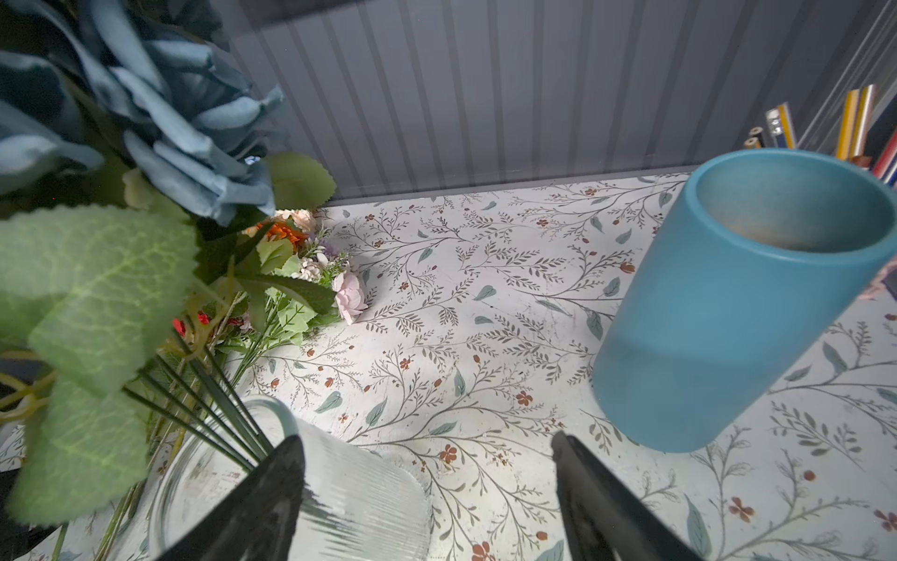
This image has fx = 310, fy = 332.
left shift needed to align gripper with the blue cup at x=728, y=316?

Nope

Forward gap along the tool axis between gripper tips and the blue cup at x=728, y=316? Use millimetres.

63 millimetres

